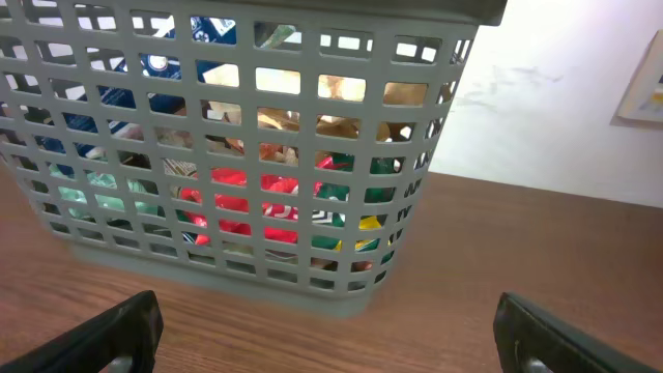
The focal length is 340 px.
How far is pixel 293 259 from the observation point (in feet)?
0.886

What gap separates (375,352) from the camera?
278mm

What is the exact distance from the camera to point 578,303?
0.347m

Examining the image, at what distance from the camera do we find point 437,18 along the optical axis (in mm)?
157

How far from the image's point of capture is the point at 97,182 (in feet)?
0.866

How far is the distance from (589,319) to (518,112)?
334mm

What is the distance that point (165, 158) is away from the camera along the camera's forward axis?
0.225 m

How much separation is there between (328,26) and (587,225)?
522mm

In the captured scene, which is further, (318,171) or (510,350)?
(318,171)

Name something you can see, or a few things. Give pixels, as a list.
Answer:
- lattice (239, 155)

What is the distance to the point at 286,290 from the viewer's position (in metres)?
0.303

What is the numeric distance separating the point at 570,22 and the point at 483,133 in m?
0.191

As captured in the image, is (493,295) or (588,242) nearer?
(493,295)

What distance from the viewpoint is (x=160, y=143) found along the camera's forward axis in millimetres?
220

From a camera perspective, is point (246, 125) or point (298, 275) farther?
point (298, 275)

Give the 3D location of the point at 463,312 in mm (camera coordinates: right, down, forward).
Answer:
(130, 123, 323)

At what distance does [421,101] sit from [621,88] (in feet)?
1.650

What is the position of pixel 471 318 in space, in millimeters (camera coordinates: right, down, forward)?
(136, 126, 317)
